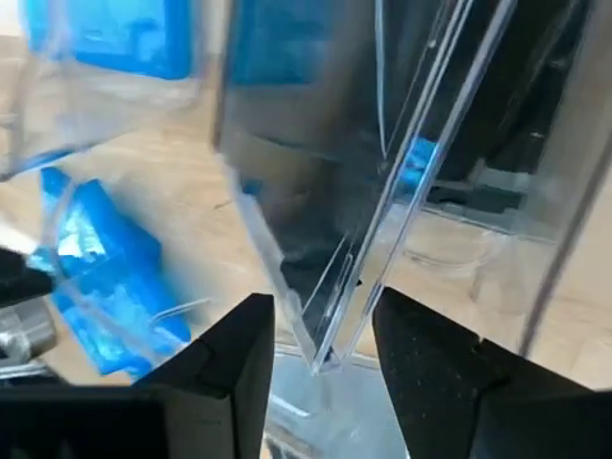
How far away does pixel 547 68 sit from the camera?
0.458 ft

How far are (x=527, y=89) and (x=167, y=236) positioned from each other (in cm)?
23.2

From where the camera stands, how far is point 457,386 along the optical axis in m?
0.066

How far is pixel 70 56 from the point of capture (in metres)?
0.256

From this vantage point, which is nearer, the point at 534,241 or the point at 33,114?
the point at 534,241

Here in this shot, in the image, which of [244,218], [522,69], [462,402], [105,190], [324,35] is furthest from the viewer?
[105,190]

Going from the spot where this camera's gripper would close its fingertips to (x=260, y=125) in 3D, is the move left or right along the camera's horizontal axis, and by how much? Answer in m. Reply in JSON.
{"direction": "left", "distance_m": 0.028}

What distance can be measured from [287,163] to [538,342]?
13.7 centimetres

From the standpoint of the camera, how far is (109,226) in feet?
0.953

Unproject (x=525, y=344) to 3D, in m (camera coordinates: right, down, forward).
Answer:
(0.095, 0.050, 0.183)

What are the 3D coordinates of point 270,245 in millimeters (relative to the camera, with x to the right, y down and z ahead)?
(-20, 9, 235)

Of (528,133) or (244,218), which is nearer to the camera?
(528,133)

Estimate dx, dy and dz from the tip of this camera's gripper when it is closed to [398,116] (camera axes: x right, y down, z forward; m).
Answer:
(0.032, -0.065, 0.059)

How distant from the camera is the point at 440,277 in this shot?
0.627ft

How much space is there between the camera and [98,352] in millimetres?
372

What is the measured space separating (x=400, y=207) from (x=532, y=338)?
3.09 inches

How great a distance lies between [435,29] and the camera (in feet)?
0.493

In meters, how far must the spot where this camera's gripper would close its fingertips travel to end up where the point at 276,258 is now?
0.129

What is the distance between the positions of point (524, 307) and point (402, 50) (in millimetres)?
116

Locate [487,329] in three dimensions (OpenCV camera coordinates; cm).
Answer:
(8.1, 4.5, 18.9)

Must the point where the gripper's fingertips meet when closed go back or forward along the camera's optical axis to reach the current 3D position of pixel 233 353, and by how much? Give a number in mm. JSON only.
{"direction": "back", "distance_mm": 41}

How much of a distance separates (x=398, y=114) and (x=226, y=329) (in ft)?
0.404

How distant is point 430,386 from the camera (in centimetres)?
7.5

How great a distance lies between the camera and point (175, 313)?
11.98 inches

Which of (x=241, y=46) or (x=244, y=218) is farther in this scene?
(x=244, y=218)

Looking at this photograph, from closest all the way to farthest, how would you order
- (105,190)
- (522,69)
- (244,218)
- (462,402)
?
(462,402) → (522,69) → (244,218) → (105,190)

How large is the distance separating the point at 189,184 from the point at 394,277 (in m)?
0.138
